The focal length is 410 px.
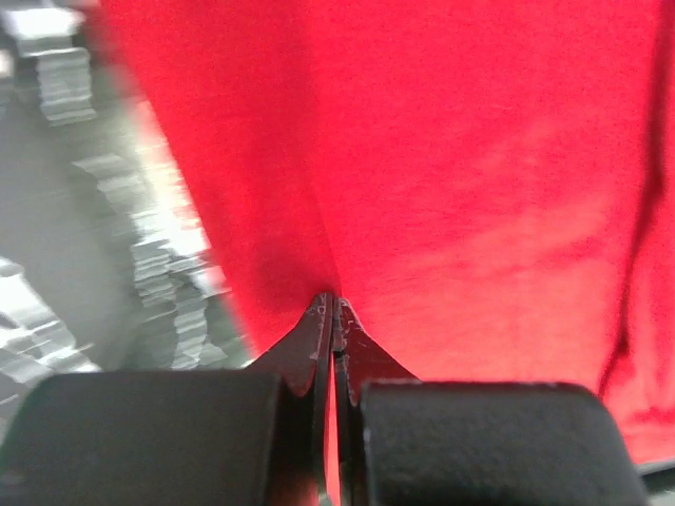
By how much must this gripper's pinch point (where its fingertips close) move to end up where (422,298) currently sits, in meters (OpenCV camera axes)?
(0.035, -0.002, 0.017)

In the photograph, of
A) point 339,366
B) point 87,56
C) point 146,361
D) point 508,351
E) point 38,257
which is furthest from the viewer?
point 508,351

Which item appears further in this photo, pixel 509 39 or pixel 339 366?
pixel 509 39

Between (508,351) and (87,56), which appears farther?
(508,351)

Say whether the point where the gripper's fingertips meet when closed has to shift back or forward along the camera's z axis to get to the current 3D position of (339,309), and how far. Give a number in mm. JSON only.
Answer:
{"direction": "back", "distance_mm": 18}

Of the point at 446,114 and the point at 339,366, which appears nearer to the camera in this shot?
the point at 339,366

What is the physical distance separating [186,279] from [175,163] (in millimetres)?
42

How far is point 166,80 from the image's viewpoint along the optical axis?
0.374 ft

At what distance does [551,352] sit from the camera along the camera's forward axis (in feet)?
0.623

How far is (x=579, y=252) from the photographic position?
0.546 feet

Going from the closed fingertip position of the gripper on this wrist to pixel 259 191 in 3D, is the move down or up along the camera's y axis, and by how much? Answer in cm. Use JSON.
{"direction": "up", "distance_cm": 4.1}

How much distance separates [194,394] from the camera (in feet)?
0.111

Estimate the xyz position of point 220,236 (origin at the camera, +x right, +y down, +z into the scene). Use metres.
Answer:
(-0.040, -0.007, 0.140)

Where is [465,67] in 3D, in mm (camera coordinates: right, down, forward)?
(40, -60, 129)

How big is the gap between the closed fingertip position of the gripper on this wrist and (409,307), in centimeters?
3.5

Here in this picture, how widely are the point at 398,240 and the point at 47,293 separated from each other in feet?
0.407

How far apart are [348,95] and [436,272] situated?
75 millimetres

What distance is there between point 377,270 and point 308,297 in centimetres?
2.8

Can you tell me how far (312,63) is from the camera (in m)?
0.117

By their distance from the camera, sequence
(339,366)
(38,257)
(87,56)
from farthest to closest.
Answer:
(38,257) → (87,56) → (339,366)

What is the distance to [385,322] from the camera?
0.167m

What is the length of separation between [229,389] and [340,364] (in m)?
0.057

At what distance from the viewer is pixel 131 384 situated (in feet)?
0.113

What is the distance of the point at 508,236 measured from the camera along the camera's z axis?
0.159 meters

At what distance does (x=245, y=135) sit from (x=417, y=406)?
109 millimetres

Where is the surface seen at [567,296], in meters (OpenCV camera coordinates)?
(0.098, 0.017, 0.175)

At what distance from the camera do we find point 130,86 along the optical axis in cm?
11.5
